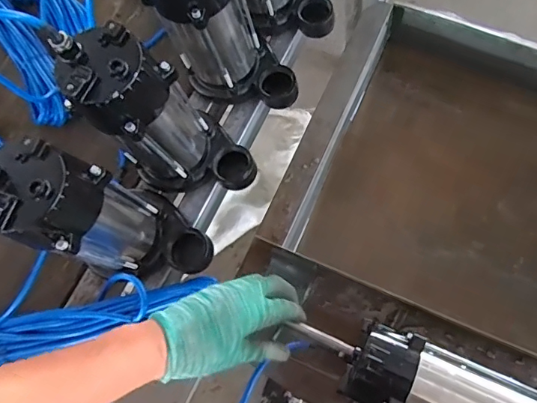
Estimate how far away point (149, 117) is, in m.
0.48
